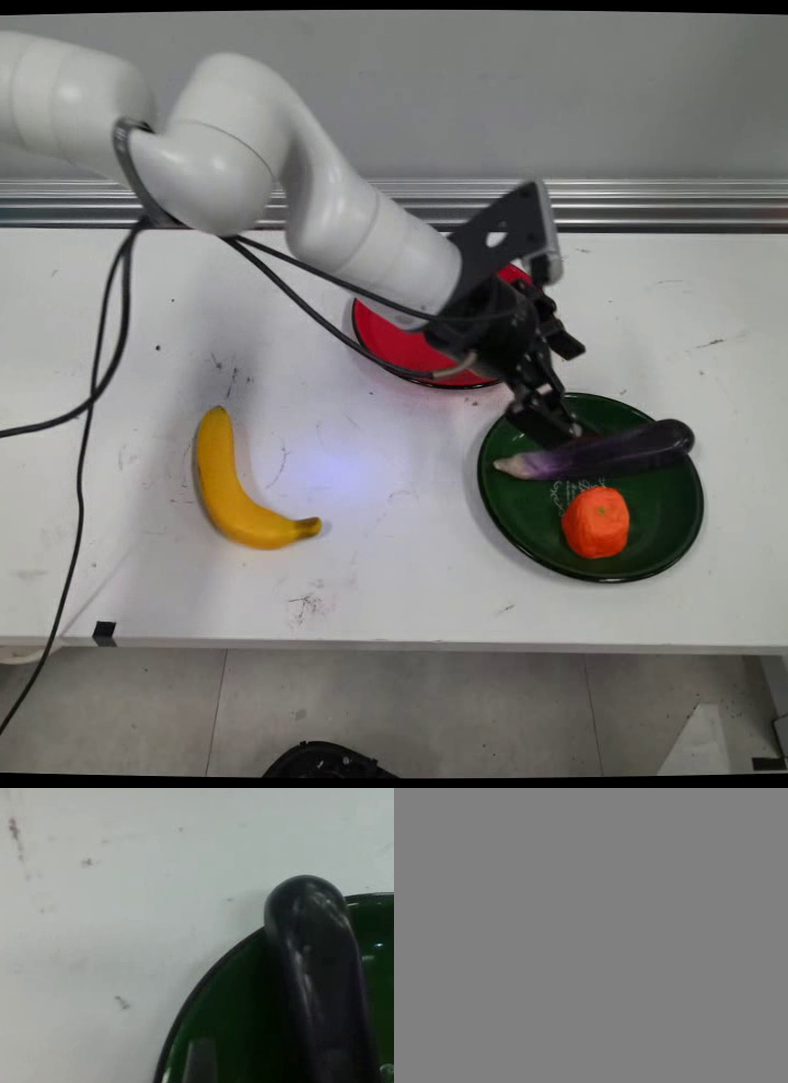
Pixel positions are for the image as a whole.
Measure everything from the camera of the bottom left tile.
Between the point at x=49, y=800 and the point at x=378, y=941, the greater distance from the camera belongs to the point at x=49, y=800.
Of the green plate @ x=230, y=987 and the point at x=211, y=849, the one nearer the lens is the green plate @ x=230, y=987.
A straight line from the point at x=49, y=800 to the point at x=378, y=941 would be 23.8 cm long.
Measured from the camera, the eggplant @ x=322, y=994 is 28.8 cm away.
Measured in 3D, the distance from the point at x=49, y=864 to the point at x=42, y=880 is 1.3 cm.
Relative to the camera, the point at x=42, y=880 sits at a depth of 41.4 cm.
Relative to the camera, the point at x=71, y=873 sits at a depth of 41.4 cm.
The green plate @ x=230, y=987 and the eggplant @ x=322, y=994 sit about 5.7 cm from each other.
